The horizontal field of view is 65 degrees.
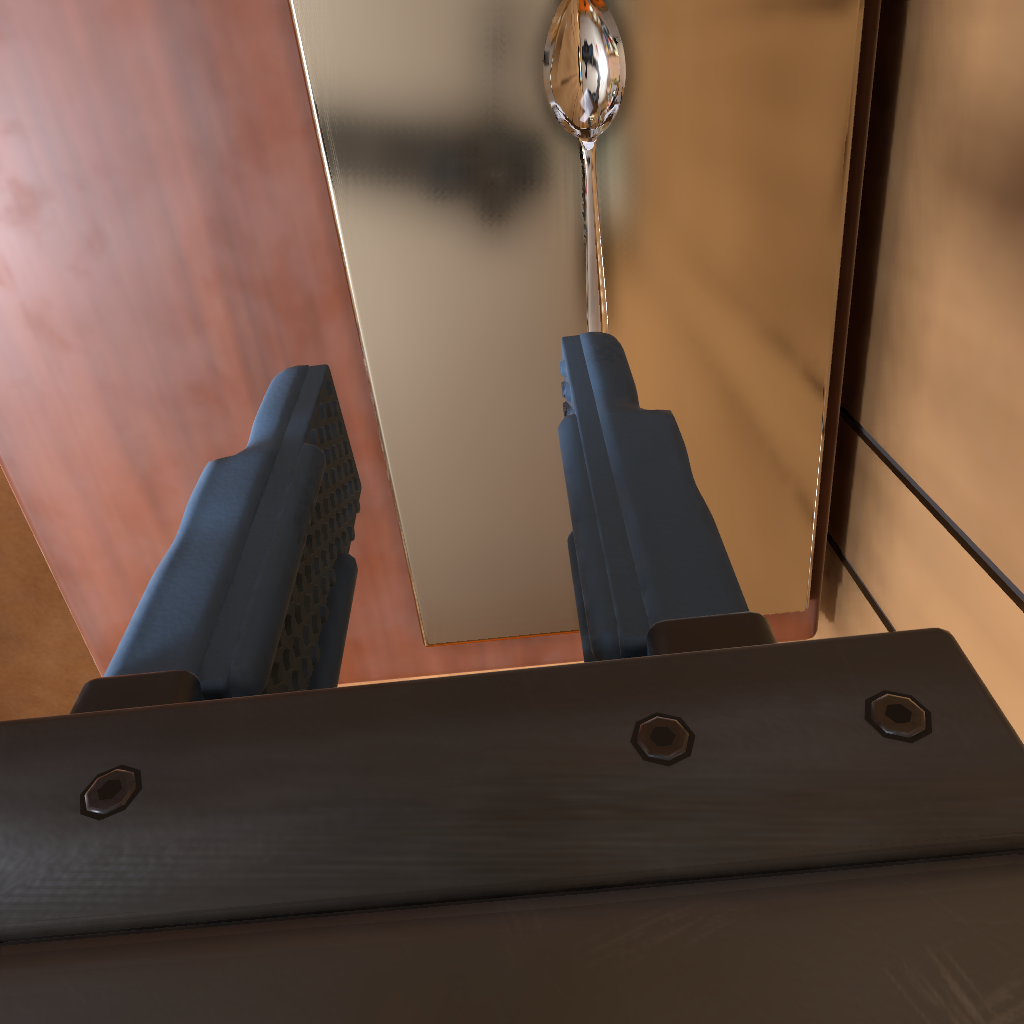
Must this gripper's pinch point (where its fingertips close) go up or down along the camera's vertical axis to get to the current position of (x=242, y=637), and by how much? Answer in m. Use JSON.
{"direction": "down", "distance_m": 0.032}

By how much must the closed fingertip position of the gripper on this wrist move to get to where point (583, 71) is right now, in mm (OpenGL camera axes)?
(36, 139, -134)

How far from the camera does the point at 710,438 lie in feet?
1.185

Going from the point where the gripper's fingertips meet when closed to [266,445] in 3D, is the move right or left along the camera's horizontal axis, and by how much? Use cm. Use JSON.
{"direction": "left", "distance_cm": 2.7}

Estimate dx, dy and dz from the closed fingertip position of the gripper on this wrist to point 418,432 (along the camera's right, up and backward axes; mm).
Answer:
(-31, 17, -205)

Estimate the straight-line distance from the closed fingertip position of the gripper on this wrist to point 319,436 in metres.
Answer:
0.030

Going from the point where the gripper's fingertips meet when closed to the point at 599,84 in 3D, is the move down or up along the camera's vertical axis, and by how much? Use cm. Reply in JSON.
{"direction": "up", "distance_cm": 13.5}

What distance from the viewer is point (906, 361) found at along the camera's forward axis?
1.079ft

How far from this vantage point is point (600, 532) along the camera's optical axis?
98 mm

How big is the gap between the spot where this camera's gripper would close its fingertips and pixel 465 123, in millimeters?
190

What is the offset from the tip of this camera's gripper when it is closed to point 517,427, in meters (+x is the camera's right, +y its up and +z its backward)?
(0.013, 0.019, -0.205)

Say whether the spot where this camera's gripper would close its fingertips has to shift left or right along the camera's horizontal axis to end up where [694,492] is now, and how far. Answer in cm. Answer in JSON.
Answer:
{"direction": "right", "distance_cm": 3.4}

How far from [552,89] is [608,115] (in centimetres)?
2.2

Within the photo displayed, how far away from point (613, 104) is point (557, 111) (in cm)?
2.0

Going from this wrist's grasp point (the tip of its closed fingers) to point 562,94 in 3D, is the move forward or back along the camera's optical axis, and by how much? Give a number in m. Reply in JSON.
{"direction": "forward", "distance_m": 0.136}

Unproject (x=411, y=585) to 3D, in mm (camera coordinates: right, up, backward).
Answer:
(-50, -37, -400)

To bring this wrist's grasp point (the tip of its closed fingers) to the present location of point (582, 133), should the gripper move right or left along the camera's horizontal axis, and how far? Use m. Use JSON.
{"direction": "right", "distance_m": 0.036}

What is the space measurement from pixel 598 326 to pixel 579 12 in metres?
0.111

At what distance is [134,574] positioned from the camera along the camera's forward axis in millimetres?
407

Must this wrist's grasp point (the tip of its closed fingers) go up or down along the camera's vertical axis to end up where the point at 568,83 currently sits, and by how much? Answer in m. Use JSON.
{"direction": "up", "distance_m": 0.135}
